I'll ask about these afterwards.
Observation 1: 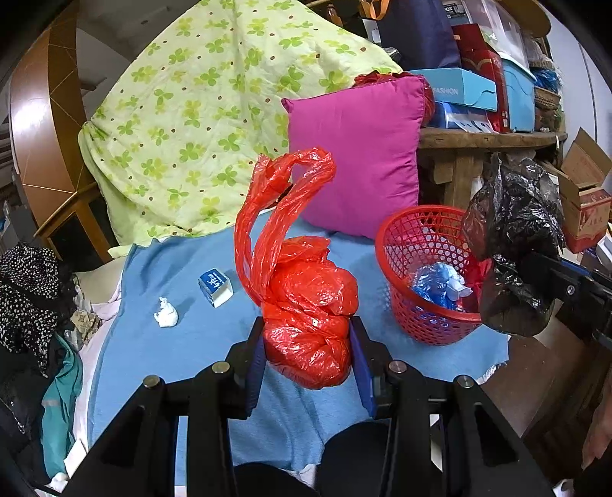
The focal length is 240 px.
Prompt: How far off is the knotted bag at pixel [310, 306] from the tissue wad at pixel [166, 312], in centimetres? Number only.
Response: 50.8

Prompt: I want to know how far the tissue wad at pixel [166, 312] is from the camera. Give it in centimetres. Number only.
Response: 47.8

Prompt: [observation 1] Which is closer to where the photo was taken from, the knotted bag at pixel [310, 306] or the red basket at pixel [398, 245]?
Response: knotted bag

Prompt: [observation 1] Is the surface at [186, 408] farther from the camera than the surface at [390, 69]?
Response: No.

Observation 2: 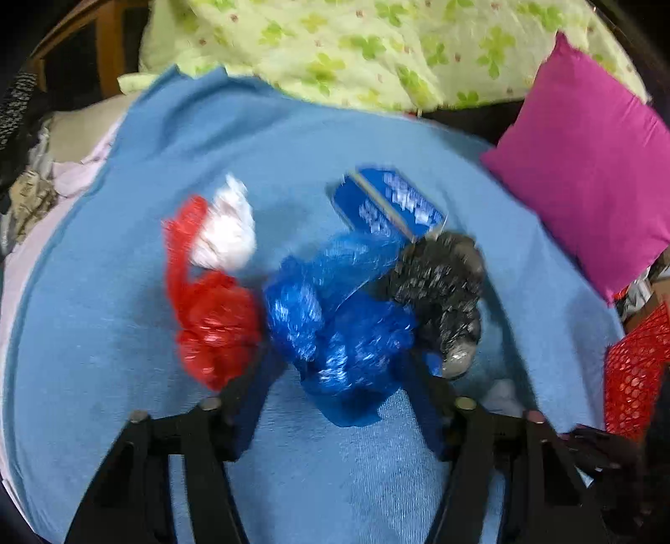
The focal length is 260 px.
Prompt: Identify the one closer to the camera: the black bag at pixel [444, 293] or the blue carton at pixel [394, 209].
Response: black bag

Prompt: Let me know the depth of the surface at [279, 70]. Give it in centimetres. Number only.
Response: 44.2

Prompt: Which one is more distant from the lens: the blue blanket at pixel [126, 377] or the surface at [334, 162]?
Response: surface at [334, 162]

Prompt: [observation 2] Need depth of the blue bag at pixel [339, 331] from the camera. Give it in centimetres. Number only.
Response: 11.8

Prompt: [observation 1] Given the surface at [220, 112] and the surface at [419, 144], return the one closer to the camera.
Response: surface at [419, 144]

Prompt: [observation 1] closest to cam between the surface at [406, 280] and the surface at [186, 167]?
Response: surface at [406, 280]

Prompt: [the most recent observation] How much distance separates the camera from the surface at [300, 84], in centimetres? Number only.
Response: 47.9

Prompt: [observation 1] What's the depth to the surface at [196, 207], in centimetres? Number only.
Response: 91.6

